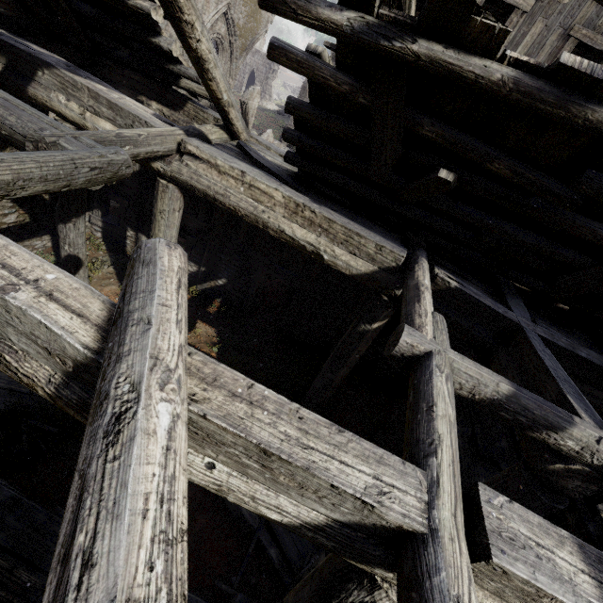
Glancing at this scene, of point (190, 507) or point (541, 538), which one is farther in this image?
point (190, 507)

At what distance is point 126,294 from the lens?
1943 mm

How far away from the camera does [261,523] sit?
17.2ft

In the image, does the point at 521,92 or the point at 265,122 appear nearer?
the point at 521,92

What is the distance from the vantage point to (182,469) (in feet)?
4.16

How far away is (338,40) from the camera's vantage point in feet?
10.5

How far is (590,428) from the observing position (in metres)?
3.13

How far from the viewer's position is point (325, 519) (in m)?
2.01

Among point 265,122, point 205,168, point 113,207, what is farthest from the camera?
point 265,122

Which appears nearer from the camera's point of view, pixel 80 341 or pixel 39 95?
pixel 80 341

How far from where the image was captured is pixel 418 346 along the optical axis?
3.23 metres

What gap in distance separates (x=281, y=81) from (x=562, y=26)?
87620 mm

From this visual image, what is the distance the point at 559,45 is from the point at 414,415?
385 inches

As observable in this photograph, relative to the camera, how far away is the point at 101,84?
5.62 metres

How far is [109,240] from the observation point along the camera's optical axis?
10719 millimetres

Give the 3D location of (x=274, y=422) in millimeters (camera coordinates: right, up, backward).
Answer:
(-173, -778, -1938)

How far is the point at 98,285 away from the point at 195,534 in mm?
7507

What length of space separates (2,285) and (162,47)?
5.92 meters

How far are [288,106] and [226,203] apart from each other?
191cm

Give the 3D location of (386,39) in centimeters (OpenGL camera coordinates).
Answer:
(80, 247, -283)

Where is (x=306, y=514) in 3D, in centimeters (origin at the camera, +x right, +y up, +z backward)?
(3, -143, -202)

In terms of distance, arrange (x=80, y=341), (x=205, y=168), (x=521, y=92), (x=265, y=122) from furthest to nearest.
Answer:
(x=265, y=122) → (x=205, y=168) → (x=521, y=92) → (x=80, y=341)

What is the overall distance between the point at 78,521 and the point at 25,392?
658 cm
